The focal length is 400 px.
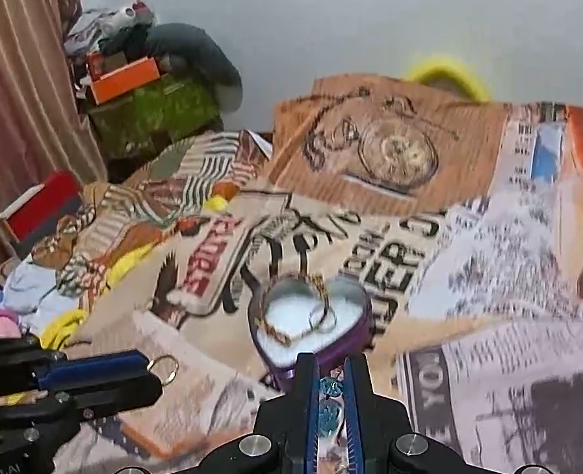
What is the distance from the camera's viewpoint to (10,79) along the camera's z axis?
4.539 feet

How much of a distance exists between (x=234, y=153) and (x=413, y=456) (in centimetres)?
108.5

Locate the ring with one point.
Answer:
(166, 367)

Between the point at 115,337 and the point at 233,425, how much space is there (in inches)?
6.91

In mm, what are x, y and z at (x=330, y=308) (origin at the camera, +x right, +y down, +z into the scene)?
(31, 58, 321)

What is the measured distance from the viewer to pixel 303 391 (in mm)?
97

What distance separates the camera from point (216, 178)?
1.083m

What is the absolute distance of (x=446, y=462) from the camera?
6.7 centimetres

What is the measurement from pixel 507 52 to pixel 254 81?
1.061 metres

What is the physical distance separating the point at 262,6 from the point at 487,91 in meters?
0.934

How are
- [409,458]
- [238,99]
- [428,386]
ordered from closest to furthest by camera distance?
[409,458], [428,386], [238,99]

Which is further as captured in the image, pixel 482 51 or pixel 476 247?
pixel 482 51

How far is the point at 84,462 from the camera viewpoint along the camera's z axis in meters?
0.248

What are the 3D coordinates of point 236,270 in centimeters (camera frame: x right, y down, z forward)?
(-5.7, 3.5, 41.6)

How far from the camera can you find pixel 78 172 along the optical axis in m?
1.706

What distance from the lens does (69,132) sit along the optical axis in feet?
5.313

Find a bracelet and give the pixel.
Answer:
[331,404]

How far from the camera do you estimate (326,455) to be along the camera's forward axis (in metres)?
0.209

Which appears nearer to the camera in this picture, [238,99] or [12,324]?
[12,324]
